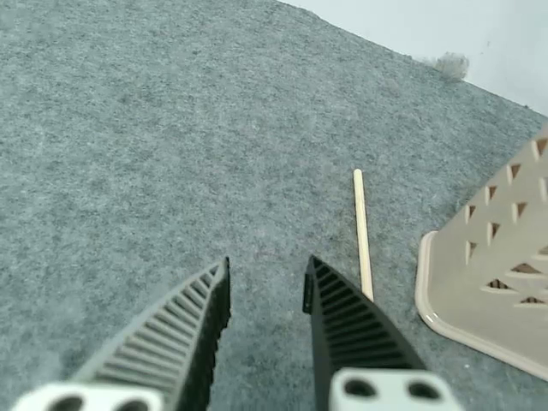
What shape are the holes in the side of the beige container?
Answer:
Mostly triangular
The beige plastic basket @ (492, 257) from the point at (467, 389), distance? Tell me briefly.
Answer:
The 3D distance between the beige plastic basket @ (492, 257) and the point at (467, 389) comes to 0.078 m.
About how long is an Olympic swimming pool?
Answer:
An Olympic swimming pool is 50 metres long.
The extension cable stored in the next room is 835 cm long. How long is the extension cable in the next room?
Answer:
The extension cable is 835 cm long.
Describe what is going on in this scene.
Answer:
A gripper is held over a grey, felt-like surface with a thin, pale stick lying on it. Part of a beige container with holes in its side is at the right, and a white area is visible at the top right.
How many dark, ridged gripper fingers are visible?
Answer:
Two
